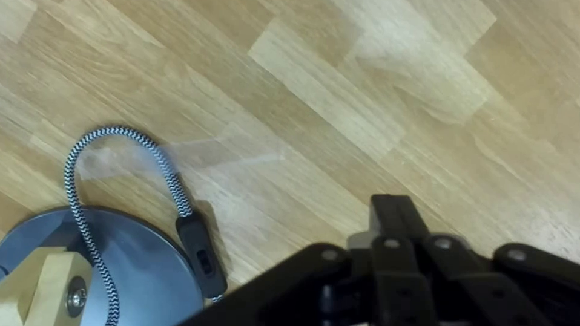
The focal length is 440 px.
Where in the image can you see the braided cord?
[112, 291]

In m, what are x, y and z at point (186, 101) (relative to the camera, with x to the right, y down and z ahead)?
(-0.061, -0.036, 0.269)

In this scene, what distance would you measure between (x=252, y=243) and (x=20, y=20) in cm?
18.7

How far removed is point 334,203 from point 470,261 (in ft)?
0.584

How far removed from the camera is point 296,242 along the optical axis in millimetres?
303

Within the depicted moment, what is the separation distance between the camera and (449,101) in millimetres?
265

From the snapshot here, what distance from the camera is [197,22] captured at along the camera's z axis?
252mm

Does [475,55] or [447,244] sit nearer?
[447,244]

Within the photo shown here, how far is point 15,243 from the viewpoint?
11.72 inches

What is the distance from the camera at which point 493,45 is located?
0.828 feet

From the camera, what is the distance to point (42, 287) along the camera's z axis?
235 mm

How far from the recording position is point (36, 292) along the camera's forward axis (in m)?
0.234

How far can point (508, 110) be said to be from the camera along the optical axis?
0.874 feet

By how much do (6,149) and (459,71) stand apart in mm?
278

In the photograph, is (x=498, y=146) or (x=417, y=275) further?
(x=498, y=146)

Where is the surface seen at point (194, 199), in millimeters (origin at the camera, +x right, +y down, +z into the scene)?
(-62, 24, 293)

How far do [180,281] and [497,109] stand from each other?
23.6 cm

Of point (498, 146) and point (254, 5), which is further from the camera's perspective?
point (498, 146)
